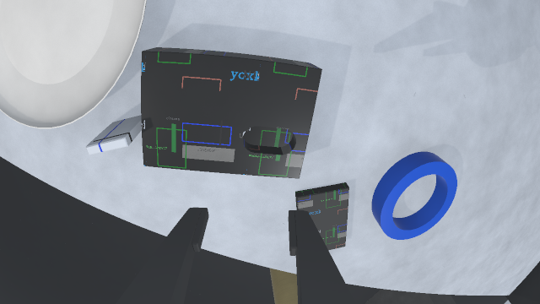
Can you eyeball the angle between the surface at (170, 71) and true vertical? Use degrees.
~90 degrees
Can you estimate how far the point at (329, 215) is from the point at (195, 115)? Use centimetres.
~17 cm
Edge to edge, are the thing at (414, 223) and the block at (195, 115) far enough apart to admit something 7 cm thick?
yep
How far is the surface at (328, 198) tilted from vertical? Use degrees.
~90 degrees
